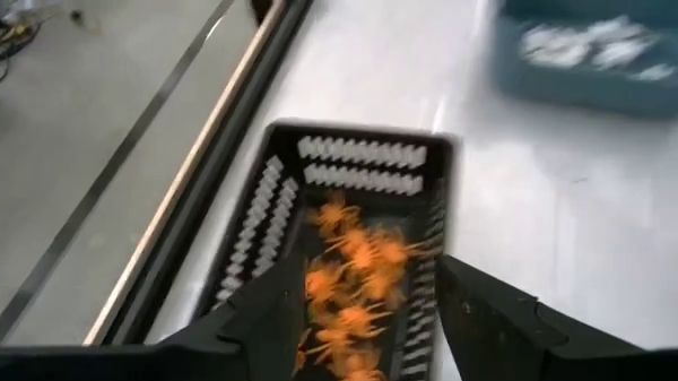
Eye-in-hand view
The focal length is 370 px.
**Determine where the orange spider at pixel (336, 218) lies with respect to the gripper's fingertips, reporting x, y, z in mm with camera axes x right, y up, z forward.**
(-11, 12, 121)

